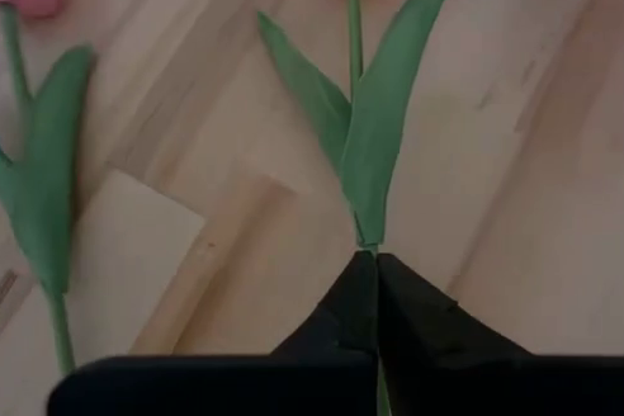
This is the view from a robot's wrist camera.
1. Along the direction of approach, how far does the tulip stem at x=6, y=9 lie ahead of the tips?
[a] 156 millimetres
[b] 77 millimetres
b
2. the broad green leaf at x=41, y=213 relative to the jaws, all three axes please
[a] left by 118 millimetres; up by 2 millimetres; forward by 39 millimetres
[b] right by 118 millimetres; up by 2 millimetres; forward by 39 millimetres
a
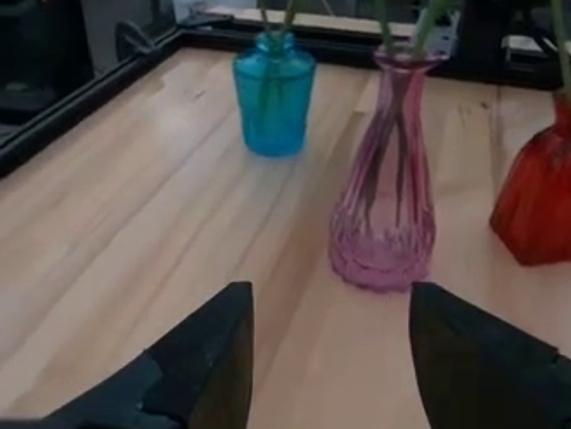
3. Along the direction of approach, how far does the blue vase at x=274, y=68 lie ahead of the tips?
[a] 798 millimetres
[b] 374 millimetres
b
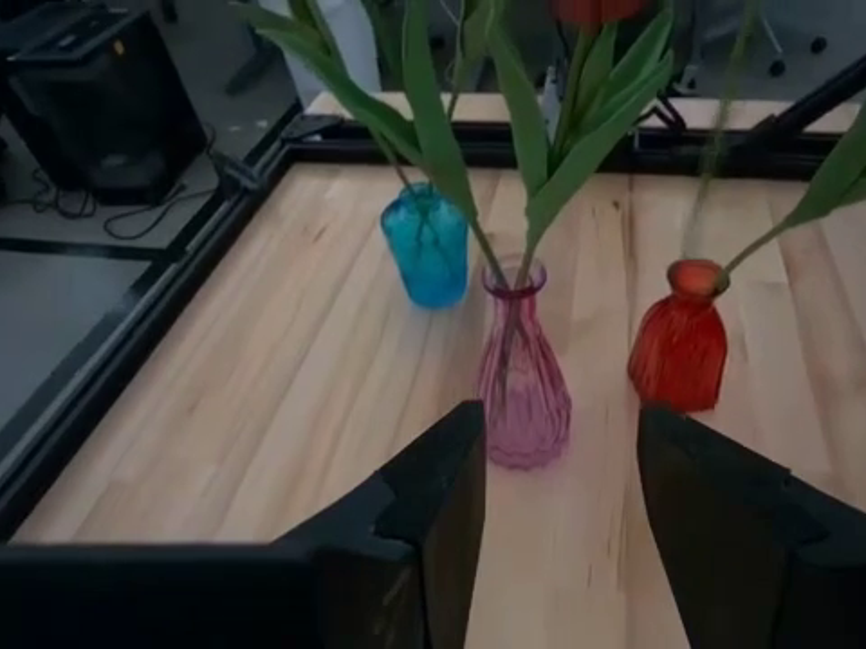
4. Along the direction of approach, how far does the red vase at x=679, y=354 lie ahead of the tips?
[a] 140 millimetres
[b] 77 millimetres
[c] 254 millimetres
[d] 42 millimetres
c
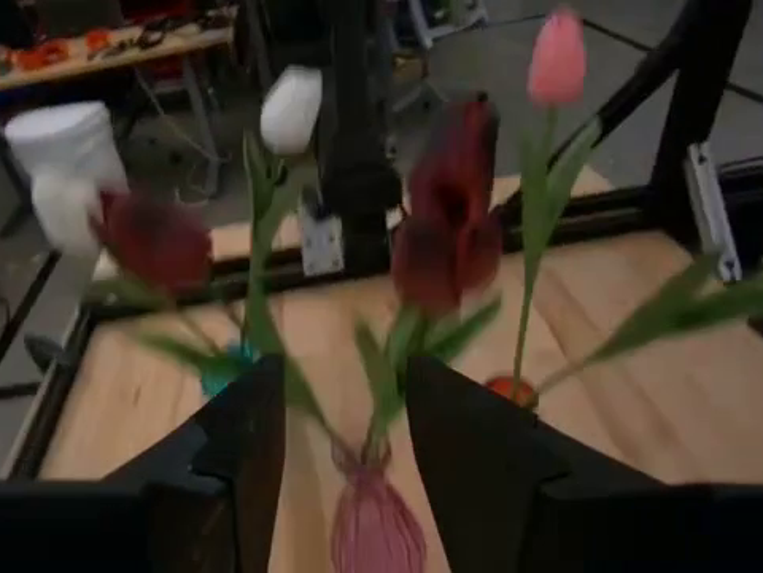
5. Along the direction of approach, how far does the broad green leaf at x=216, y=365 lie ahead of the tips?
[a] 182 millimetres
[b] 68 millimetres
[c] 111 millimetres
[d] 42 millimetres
c
